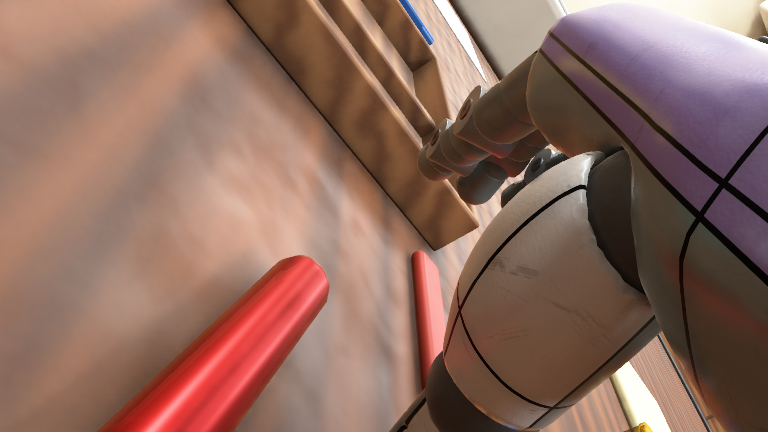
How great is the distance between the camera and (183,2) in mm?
233

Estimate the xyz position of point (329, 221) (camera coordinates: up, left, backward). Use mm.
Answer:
(-2, 21, -245)

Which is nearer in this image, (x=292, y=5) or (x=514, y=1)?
(x=292, y=5)

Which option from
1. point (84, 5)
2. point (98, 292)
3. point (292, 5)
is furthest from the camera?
point (292, 5)

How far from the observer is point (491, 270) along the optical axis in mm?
96

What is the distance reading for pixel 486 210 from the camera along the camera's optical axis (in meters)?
0.551

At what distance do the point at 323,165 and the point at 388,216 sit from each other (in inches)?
2.13

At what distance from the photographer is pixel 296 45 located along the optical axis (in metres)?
0.281

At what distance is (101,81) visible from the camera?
16.5cm

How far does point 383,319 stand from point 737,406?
181 millimetres

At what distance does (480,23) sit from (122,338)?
1616 mm

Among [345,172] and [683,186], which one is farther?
[345,172]

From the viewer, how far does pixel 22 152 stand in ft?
0.423

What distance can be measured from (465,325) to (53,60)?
0.393 feet

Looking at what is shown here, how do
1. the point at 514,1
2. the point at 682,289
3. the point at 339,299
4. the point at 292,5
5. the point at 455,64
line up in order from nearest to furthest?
1. the point at 682,289
2. the point at 339,299
3. the point at 292,5
4. the point at 455,64
5. the point at 514,1

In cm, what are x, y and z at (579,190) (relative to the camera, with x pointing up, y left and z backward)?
(0.4, -2.7, -8.8)

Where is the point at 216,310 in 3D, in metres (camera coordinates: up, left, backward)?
(-0.024, 0.042, -0.157)

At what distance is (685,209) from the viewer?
0.069m

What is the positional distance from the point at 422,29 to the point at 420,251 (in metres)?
0.420

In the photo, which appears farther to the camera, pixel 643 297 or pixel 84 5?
pixel 84 5

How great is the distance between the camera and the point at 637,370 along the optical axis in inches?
37.93

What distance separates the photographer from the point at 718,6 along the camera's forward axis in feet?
12.744
